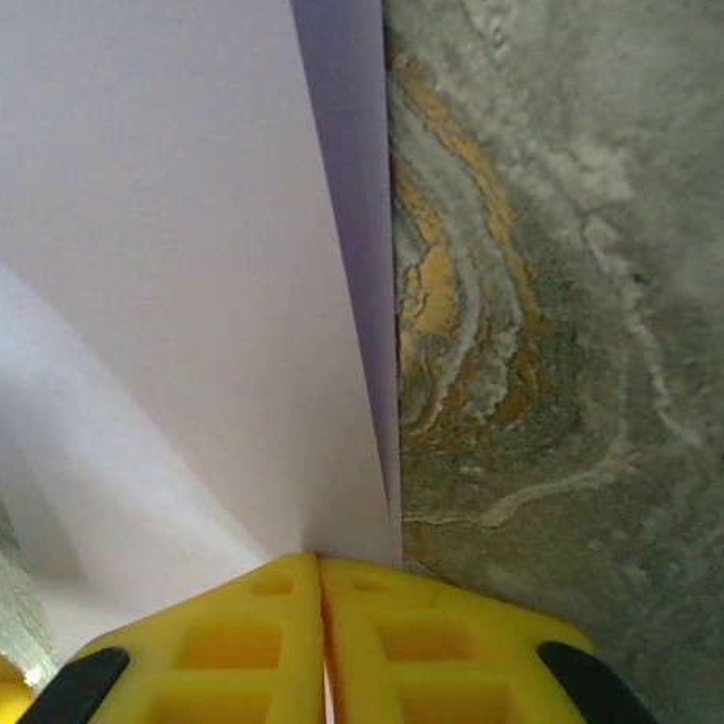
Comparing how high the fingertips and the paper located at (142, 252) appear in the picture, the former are lower.
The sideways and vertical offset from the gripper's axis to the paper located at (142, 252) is 2.6 centimeters to the left and 4.8 centimeters up.
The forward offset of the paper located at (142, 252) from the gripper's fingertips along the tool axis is 1.0 centimeters.
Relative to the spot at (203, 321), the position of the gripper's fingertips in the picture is lower.
